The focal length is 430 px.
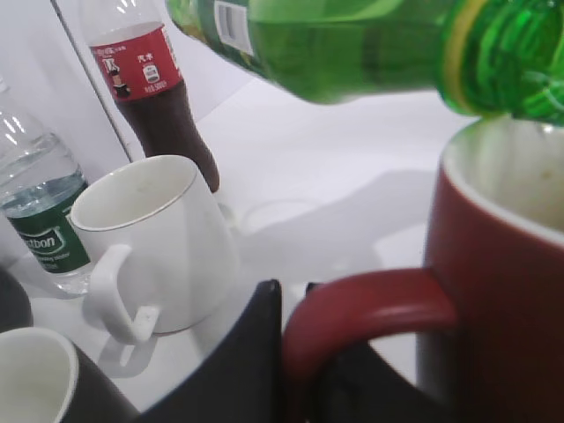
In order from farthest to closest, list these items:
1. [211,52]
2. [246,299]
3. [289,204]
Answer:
[211,52] → [289,204] → [246,299]

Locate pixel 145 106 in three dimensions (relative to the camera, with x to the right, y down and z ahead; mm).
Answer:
(-111, -74, 355)

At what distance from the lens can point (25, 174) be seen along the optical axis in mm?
295

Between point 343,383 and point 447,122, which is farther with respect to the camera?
point 447,122

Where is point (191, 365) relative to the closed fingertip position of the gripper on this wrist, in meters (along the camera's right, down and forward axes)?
(-0.056, 0.068, 0.137)

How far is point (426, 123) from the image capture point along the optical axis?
440 mm

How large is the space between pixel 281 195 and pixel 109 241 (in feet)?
0.577

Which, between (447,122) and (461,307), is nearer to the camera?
(461,307)

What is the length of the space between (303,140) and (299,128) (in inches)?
1.41

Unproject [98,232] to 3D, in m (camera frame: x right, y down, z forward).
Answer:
(-0.103, 0.020, 0.244)

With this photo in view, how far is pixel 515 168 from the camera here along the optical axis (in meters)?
0.103

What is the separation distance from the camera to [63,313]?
1.064 ft

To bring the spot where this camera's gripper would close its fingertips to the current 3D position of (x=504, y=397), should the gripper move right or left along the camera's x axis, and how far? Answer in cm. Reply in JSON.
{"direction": "right", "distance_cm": 3.5}

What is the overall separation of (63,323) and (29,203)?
0.294ft

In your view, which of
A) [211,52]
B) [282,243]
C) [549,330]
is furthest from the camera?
[211,52]

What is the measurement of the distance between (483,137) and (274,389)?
69 millimetres

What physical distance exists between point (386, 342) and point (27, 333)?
177 millimetres

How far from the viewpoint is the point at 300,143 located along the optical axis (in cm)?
46.9

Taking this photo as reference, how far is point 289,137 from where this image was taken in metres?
0.486

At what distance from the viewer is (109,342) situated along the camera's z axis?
0.289 m

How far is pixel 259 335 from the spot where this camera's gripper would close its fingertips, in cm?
3.4

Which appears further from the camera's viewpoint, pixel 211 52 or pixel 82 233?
pixel 211 52

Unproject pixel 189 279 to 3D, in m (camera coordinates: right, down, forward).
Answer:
(-0.058, 0.052, 0.270)

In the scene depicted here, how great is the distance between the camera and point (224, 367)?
0.252 feet

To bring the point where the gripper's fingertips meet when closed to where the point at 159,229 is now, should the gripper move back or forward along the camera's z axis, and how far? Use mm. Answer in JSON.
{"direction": "forward", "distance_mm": 129}

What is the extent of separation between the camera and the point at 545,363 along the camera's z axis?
64mm

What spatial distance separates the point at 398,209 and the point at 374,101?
21.7cm
